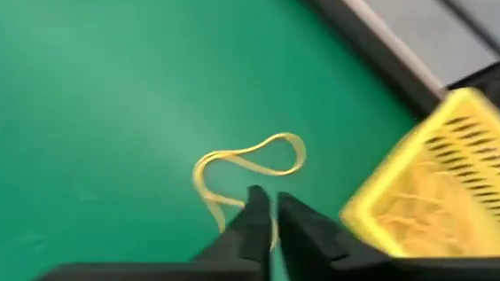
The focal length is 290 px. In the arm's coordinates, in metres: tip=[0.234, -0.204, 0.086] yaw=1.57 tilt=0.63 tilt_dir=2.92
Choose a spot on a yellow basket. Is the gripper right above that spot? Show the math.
Yellow basket: at (447, 183)
Going straight down, the gripper lands at: (245, 213)
Offset right in the picture ~ 0.158 m
Offset up in the picture ~ 0.024 m
Picture right, in the arm's axes = (cos(yaw), sin(yaw)) = (cos(1.57), sin(1.57)) = (0.001, 1.000)
Picture up, in the arm's axes = (-sin(yaw), cos(yaw)) = (-1.000, 0.001)
Move = offset right * picture right + offset up * picture up = 0.158 * (0.001, 1.000) + 0.024 * (-1.000, 0.001) = (-0.024, 0.158) m
New position = tip + move = (0.234, -0.204) + (-0.024, 0.158) = (0.210, -0.046) m
Distance to move = sqrt((-0.024)**2 + 0.158**2) = 0.160 m
Lined up (within 0.02 m)? 0.160 >= 0.02, so no
